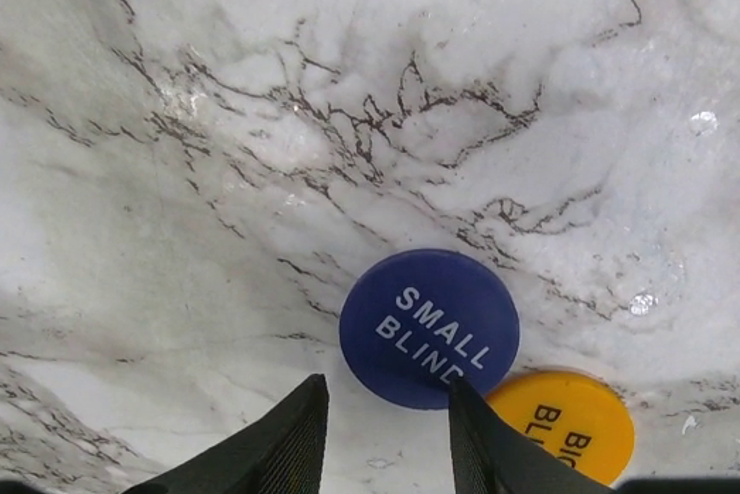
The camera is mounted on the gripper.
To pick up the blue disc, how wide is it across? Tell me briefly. The real-world width of the blue disc is close to 0.046 m.
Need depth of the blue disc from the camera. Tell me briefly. Relative to the camera, the blue disc sits at a depth of 0.141 m.
